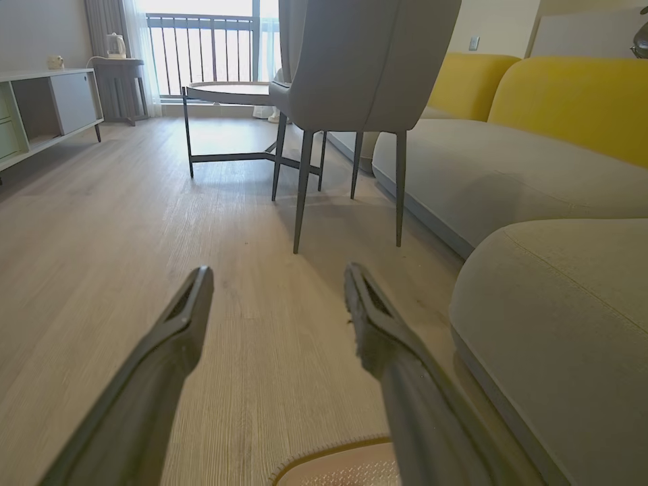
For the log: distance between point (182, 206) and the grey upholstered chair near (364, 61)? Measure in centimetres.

99.0 cm

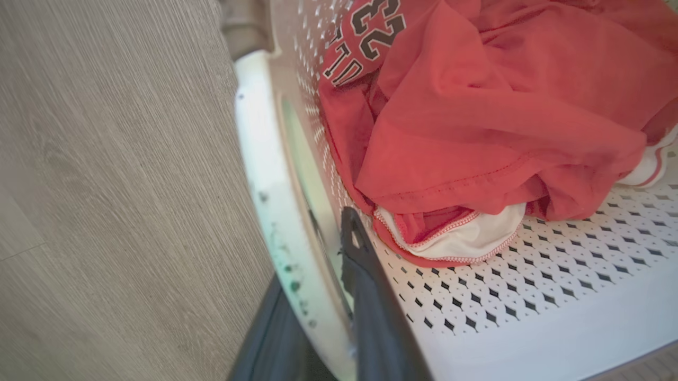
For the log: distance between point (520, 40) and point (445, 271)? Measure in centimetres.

15.2 cm

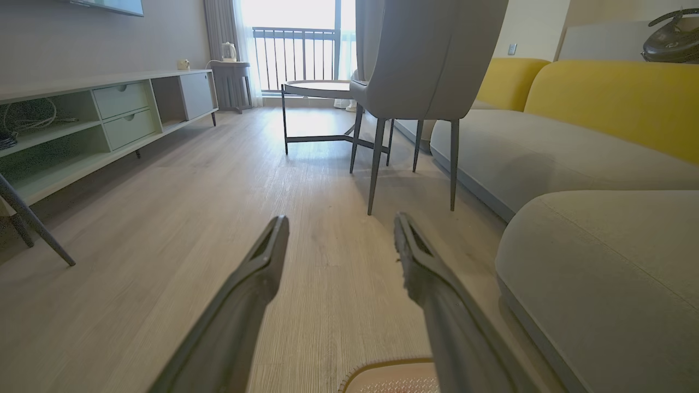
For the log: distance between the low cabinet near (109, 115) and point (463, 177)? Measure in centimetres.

182.7 cm

